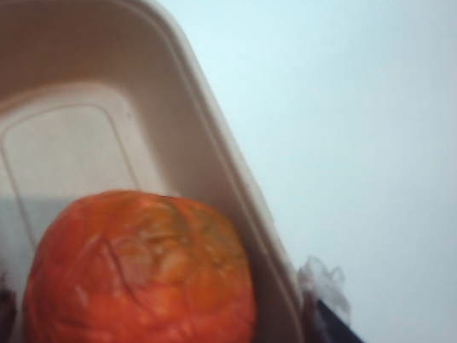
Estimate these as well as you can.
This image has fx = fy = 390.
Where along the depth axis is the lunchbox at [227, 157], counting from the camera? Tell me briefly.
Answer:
Approximately 5.7 inches.
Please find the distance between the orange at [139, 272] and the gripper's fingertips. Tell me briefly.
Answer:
Distance is 0.3 inches.
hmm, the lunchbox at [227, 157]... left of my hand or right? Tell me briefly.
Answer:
Confirmed: right.
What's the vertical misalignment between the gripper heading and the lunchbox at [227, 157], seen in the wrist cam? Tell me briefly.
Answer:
Move 0.3 inches up.
